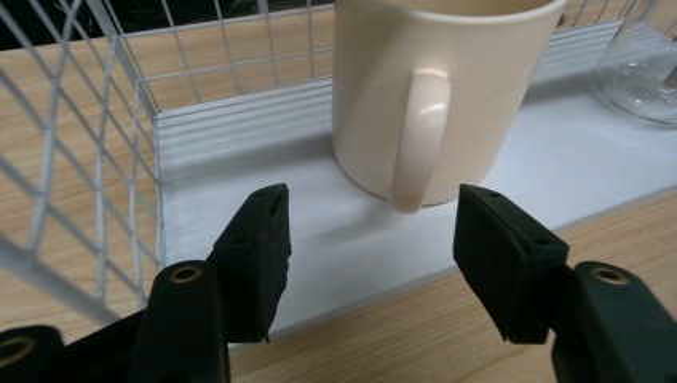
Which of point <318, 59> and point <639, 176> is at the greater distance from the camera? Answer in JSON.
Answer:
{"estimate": "point <318, 59>"}
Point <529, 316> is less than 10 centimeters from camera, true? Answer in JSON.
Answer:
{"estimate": true}
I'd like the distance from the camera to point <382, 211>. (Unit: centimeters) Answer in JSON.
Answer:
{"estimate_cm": 17}
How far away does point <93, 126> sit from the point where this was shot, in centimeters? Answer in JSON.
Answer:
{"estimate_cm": 22}
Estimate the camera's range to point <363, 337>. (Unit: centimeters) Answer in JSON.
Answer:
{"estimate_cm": 15}
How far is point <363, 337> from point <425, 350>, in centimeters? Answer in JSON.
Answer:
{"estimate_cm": 3}
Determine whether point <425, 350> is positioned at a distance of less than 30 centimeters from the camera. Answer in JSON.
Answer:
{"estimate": true}
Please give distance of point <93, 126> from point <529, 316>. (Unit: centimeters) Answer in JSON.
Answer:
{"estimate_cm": 26}
